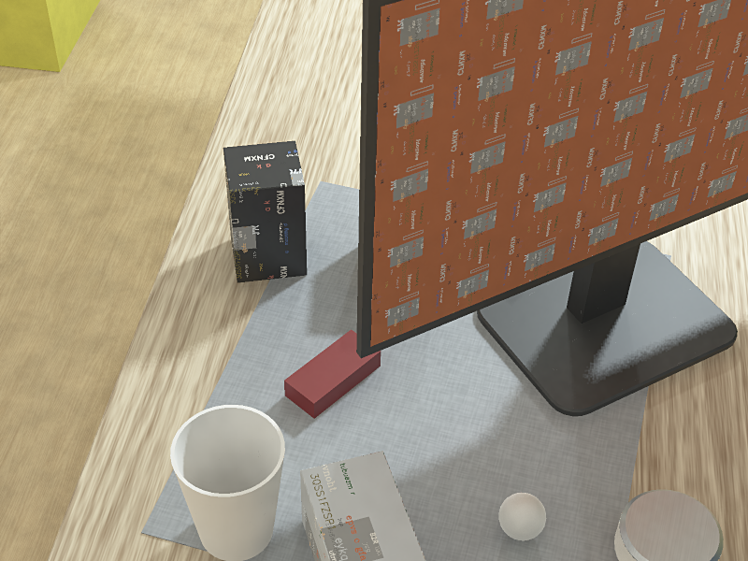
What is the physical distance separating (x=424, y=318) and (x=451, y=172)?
0.157m

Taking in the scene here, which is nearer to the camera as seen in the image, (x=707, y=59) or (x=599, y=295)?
(x=707, y=59)

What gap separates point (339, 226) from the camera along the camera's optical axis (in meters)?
1.284

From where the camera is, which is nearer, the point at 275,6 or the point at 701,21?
the point at 701,21

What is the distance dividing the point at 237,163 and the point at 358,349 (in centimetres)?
26.1

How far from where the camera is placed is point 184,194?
2.246m

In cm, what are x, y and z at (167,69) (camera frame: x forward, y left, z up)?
(252.8, 43.8, 44.8)

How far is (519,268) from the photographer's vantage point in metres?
1.043

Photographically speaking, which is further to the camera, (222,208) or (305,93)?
(305,93)

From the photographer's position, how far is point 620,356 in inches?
45.19

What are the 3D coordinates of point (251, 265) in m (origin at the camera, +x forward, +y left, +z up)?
(1.205, 0.123, 0.016)

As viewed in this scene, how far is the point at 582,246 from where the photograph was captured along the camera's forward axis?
1.071 m

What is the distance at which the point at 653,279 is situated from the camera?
48.17 inches

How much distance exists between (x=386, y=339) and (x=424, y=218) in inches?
5.12

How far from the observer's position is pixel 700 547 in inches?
38.20

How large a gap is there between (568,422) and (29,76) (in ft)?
5.762

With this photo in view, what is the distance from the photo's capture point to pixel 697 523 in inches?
38.85
